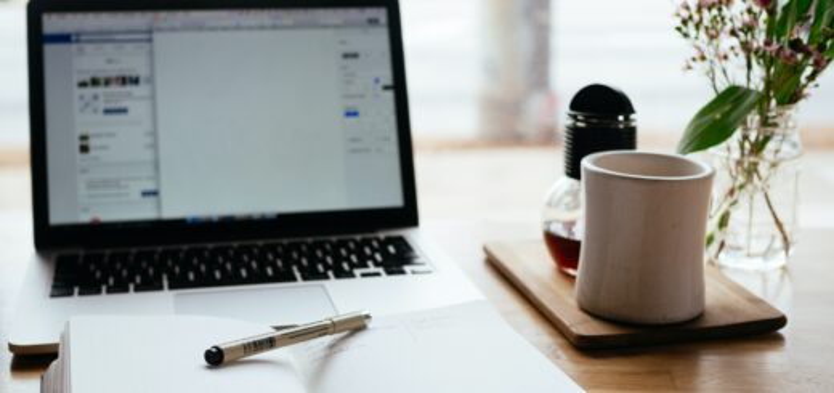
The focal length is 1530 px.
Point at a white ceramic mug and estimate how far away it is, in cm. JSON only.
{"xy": [643, 236], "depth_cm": 100.8}
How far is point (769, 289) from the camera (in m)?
1.126
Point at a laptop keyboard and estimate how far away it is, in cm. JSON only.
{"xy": [233, 265], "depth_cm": 113.7}
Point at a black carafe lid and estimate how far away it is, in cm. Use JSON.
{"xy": [597, 125], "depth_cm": 109.7}
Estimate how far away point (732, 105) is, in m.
1.092
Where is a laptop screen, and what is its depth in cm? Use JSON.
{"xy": [218, 114], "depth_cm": 120.7}
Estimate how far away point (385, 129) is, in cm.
122.6
